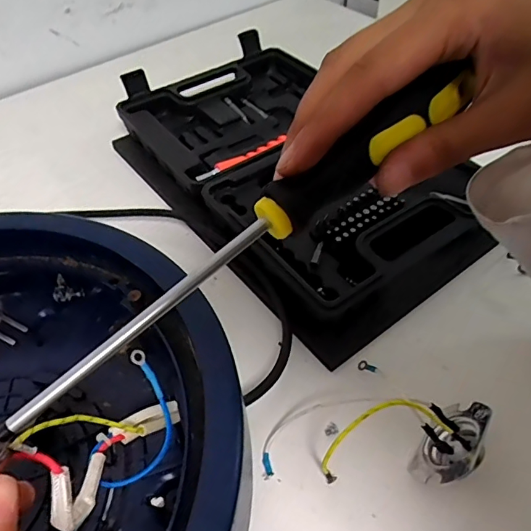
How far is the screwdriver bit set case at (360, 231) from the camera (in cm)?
45.7
